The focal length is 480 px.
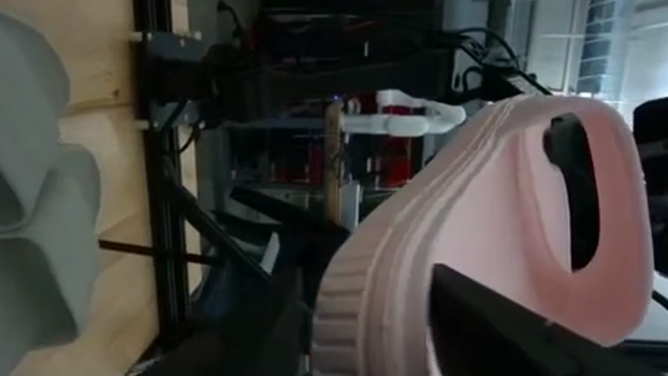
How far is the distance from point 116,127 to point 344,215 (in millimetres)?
2182

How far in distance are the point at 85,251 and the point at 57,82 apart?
0.118 metres

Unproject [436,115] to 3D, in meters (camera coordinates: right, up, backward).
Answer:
(0.566, 0.400, -2.663)

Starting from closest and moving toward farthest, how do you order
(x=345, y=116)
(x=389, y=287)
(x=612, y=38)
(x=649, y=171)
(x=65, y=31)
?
1. (x=389, y=287)
2. (x=649, y=171)
3. (x=65, y=31)
4. (x=345, y=116)
5. (x=612, y=38)

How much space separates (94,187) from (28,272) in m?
0.105

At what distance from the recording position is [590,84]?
4.157 metres

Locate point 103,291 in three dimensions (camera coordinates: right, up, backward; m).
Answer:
(-0.270, -0.121, -0.543)

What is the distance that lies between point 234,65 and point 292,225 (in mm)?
1924

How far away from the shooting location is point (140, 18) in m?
0.614

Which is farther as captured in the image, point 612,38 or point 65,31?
point 612,38

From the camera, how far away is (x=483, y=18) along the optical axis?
16.460 feet

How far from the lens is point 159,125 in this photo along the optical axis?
0.639 metres

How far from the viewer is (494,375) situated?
73 mm

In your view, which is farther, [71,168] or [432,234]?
[71,168]

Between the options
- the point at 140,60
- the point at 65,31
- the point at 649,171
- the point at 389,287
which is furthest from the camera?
the point at 140,60

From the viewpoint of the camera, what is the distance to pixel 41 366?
1.422 ft

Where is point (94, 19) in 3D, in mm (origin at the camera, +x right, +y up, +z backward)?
(-259, 181, -511)

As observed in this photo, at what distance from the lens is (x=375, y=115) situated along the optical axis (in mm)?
2680

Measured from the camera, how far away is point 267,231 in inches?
93.69

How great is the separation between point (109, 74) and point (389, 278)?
0.544 meters

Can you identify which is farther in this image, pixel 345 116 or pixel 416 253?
pixel 345 116

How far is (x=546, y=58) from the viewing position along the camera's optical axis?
4.687 metres

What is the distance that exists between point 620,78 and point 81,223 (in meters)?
4.491
